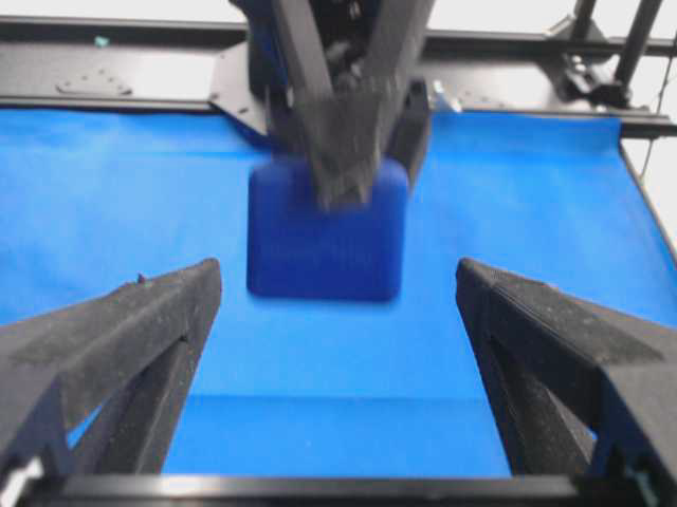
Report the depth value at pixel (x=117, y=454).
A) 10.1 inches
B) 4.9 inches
B
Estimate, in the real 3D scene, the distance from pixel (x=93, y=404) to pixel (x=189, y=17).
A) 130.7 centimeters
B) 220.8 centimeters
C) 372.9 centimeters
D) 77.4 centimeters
D
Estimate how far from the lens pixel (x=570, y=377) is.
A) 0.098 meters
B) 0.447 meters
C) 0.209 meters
A
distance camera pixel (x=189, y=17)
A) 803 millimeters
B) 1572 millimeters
A
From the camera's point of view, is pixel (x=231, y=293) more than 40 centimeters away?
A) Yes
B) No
A
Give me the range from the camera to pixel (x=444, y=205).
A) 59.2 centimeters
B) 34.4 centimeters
A
